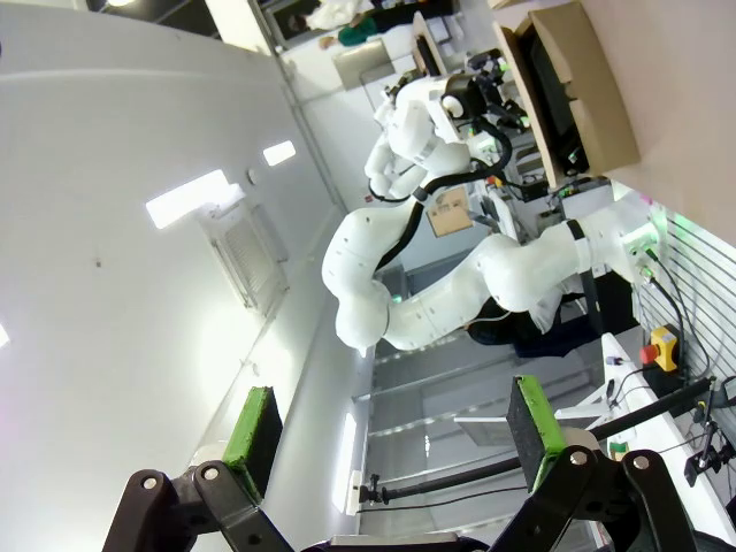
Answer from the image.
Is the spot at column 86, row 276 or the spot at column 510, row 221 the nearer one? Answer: spot at column 86, row 276
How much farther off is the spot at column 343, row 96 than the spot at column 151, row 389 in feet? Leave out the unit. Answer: 11.9
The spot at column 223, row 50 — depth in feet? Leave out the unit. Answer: 12.5
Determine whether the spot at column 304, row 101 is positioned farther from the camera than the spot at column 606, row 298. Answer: Yes
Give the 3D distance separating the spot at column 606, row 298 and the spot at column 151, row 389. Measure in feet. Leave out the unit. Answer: 8.2
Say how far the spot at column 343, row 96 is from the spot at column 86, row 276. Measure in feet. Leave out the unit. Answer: 15.6
